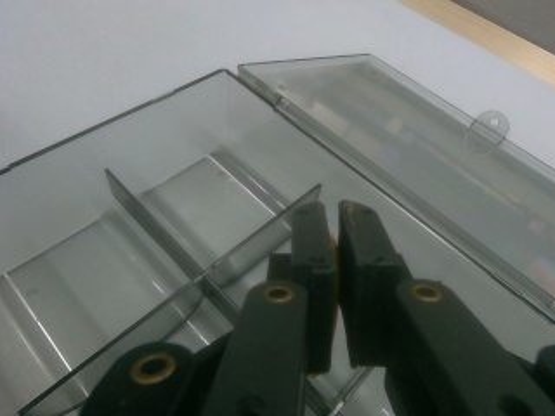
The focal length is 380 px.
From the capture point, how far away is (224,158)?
0.187m

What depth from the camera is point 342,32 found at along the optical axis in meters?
0.269

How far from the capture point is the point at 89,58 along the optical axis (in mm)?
224

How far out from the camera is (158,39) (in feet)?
0.792

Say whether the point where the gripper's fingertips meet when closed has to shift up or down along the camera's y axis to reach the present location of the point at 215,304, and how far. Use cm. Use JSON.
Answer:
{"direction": "down", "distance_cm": 2.6}

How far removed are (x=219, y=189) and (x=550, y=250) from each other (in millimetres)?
162

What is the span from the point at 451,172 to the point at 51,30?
0.824 feet

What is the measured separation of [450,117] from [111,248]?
0.659ft

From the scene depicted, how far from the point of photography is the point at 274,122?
154 millimetres

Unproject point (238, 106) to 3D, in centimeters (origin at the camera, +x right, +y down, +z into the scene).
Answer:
(-1.7, -4.5, 16.9)

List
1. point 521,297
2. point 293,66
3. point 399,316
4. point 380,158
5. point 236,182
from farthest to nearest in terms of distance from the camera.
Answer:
point 293,66 > point 380,158 > point 236,182 > point 521,297 > point 399,316

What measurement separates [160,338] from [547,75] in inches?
14.05

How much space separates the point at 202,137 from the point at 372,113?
0.104m

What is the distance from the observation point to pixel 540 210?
18.9cm

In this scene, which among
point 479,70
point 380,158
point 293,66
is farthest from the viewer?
point 479,70

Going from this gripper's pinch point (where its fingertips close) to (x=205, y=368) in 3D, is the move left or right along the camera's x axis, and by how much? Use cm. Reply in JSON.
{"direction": "left", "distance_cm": 2.7}

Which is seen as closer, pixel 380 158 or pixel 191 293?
pixel 191 293

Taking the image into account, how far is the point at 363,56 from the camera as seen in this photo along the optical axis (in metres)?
0.254

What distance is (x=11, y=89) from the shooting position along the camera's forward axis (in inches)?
7.97

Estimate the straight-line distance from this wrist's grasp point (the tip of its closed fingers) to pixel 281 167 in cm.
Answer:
7.1

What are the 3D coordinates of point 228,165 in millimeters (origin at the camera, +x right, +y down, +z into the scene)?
(-24, -21, 185)

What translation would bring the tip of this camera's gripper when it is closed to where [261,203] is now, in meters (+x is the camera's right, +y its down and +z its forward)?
(-0.022, -0.011, 0.062)

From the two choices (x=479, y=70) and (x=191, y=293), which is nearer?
(x=191, y=293)

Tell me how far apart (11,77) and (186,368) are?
0.220 metres

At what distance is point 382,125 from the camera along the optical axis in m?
0.215

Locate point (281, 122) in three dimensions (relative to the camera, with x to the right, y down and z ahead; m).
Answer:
(0.002, -0.034, 0.150)

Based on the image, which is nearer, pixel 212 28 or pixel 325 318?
pixel 325 318
